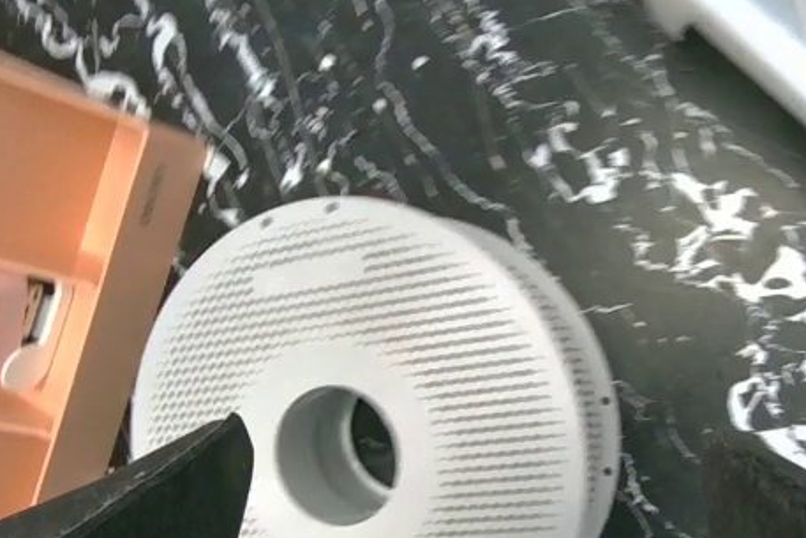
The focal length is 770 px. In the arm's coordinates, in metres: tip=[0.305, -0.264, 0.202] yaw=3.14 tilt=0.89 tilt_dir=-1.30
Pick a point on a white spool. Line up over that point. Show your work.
White spool: at (357, 298)
Spot straight below the gripper: (611, 372)
Offset right in the picture ≈ -0.086 m
Offset up in the picture ≈ 0.030 m
Picture right, in the arm's axes = (cos(yaw), sin(yaw)) = (cos(3.14), sin(3.14)) = (-1.000, 0.002)
Picture up, in the arm's axes = (-sin(yaw), cos(yaw)) = (-0.002, -1.000)
Move = offset right × picture right + offset up × picture up = -0.086 × (-1.000, 0.002) + 0.030 × (-0.002, -1.000) = (0.086, -0.030) m
Goal = tip + move = (0.305, -0.264) + (0.086, -0.030) = (0.391, -0.294) m
Length of the move = √(0.086² + (-0.030)²) = 0.091 m
Already lined up (within 0.02 m)? 0.091 ≥ 0.02, so no
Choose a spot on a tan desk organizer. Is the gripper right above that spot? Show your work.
Tan desk organizer: at (36, 186)
Spot straight below the gripper: (611, 372)
Offset right in the picture ≈ -0.280 m
Offset up in the picture ≈ 0.089 m
Picture right, in the arm's axes = (cos(yaw), sin(yaw)) = (cos(3.14), sin(3.14)) = (-1.000, 0.002)
Picture up, in the arm's axes = (-sin(yaw), cos(yaw)) = (-0.002, -1.000)
Move = offset right × picture right + offset up × picture up = -0.280 × (-1.000, 0.002) + 0.089 × (-0.002, -1.000) = (0.280, -0.090) m
Goal = tip + move = (0.305, -0.264) + (0.280, -0.090) = (0.585, -0.354) m
Length of the move = √(0.280² + (-0.090)²) = 0.294 m
Lined up (within 0.02 m)? 0.294 ≥ 0.02, so no
